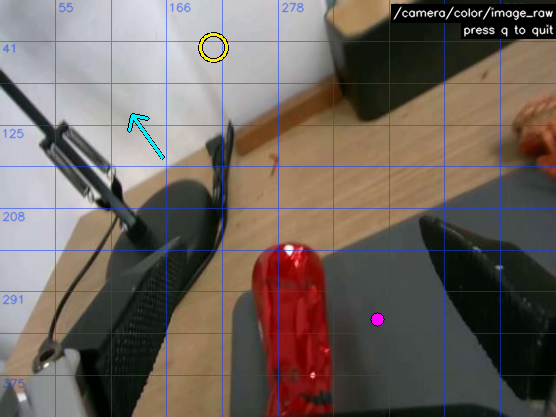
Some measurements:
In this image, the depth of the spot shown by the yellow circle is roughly 359 mm.
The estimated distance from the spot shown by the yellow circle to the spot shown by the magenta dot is 307 mm.
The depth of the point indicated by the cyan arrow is 399 mm.
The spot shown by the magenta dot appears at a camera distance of 216 mm.
